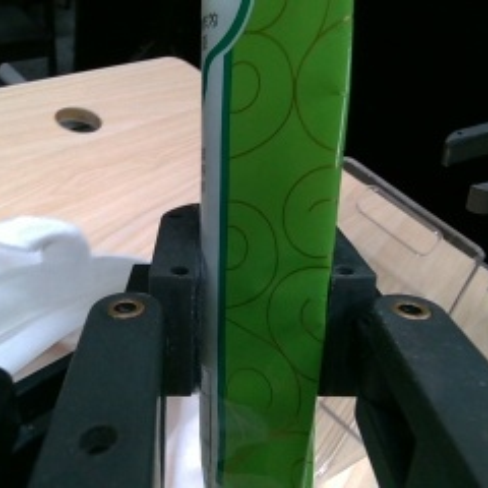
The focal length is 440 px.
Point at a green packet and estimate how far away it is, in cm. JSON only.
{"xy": [275, 41], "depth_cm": 6.8}
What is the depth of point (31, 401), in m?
0.07
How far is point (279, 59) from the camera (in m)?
0.07
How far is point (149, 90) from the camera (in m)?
0.57
